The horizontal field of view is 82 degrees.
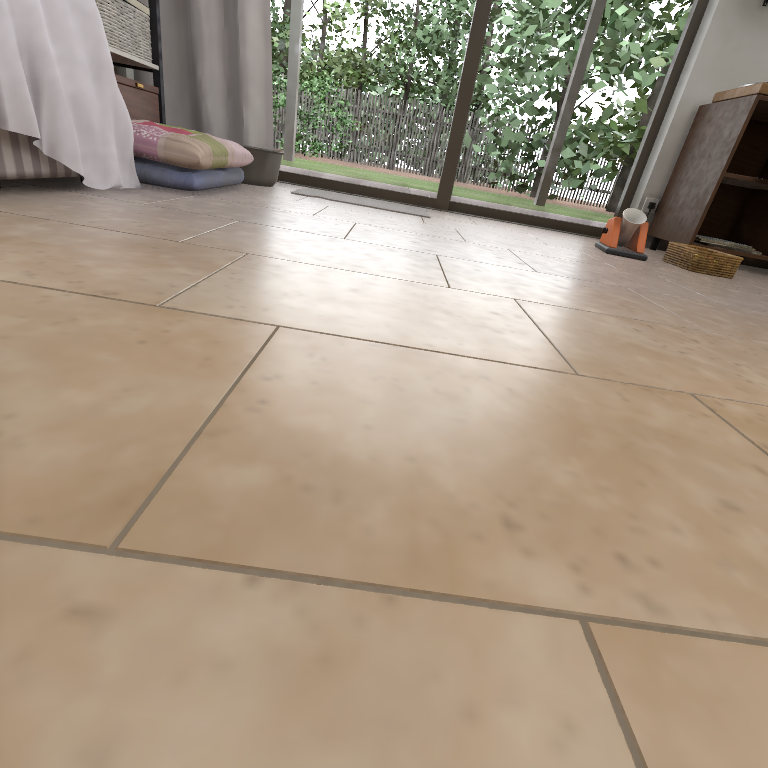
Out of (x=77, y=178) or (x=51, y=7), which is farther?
(x=77, y=178)

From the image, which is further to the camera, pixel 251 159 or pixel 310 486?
pixel 251 159

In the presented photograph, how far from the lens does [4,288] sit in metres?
0.59

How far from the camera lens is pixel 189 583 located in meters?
0.25

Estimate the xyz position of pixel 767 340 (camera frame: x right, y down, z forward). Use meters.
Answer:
(0.909, -0.103, 1.044)

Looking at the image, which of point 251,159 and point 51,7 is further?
point 251,159

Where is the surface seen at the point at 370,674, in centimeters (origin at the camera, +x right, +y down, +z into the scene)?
(-0.7, 14.7, 22.3)

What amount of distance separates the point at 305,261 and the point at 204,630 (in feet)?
2.88

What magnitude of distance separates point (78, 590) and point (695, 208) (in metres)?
3.08

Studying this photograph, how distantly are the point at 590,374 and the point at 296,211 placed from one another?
142.4 centimetres

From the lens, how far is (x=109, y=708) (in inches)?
7.58

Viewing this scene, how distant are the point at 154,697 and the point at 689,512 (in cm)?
41.9

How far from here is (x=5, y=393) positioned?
15.04 inches

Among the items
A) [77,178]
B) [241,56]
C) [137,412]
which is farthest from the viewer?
[241,56]

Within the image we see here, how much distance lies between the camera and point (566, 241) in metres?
2.42

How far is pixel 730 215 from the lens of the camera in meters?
2.78

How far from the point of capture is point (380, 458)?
38.5 cm

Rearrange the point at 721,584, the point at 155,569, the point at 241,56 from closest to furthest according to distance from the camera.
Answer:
the point at 155,569, the point at 721,584, the point at 241,56

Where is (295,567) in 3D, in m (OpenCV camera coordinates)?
(-0.055, 0.113, 0.272)

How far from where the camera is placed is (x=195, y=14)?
230.8 cm

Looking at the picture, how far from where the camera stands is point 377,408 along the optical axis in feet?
1.52

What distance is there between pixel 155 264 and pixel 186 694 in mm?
762

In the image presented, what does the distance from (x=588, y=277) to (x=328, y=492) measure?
1.39 metres
